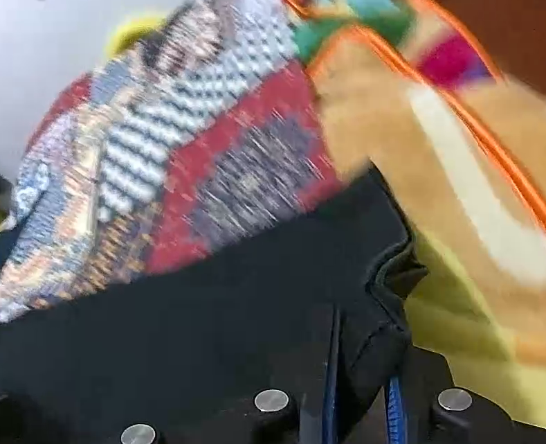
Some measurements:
how far pixel (x=19, y=30) from pixel (x=8, y=100)
Measure in meters. Roughly is fine.
Answer: 0.3 m.
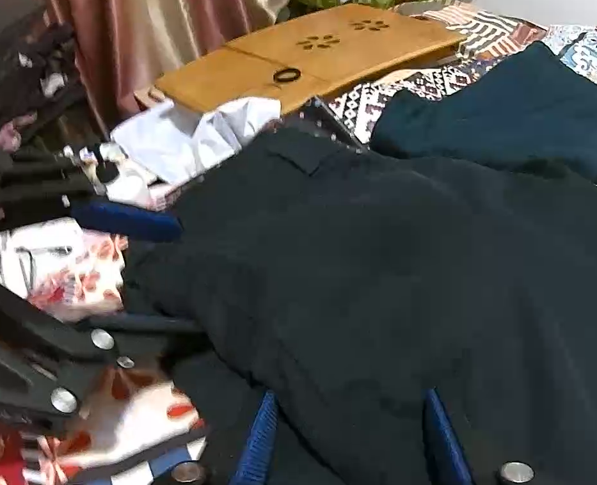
how far pixel (x=452, y=403) from pixel (x=358, y=24)
(a) 0.5 m (b) 0.8 m
Answer: b
